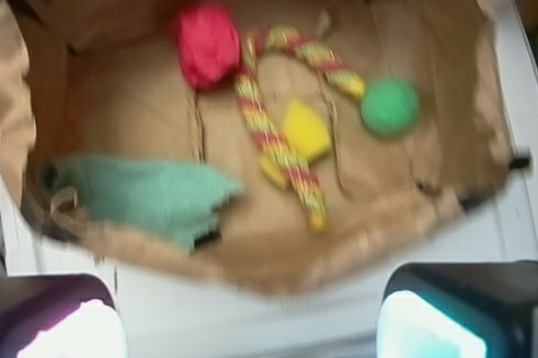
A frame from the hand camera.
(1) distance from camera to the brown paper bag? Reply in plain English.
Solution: It's 286 mm away.
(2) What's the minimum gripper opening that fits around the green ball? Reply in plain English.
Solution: Close to 39 mm.
